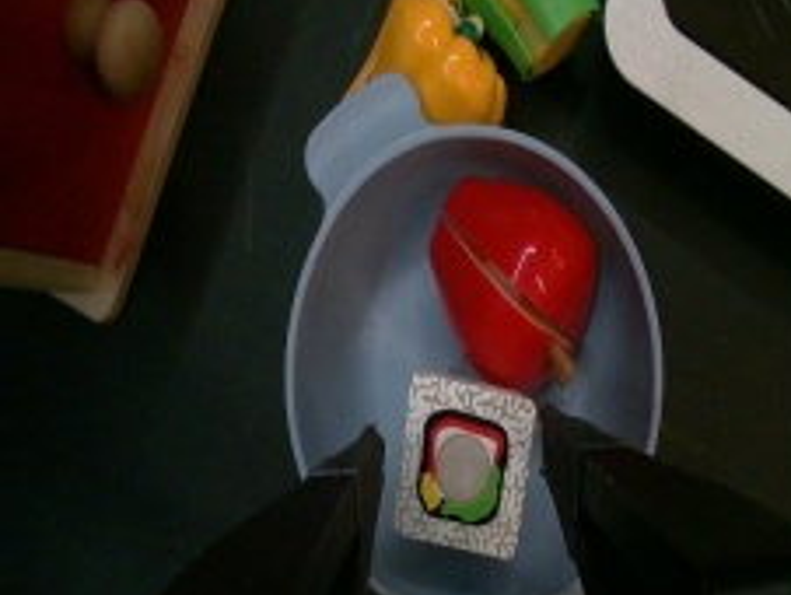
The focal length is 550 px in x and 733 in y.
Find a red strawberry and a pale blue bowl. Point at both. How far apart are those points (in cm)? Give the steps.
Red strawberry: at (523, 271), depth: about 16.8 cm
Pale blue bowl: at (344, 274), depth: about 18.7 cm
Difference across the image: about 5.8 cm
Depth difference = 18.7 - 16.8 = 1.9 cm
Total distance = sqrt(difference across the image^2 + depth difference^2) = sqrt(5.8^2 + 1.9^2) = 6.1 cm
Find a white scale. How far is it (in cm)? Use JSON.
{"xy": [789, 64], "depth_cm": 18.5}
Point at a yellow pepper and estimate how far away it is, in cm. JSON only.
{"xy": [428, 50], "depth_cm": 17.3}
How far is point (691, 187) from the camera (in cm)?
21.6
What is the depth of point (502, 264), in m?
0.17
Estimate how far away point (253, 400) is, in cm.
22.4
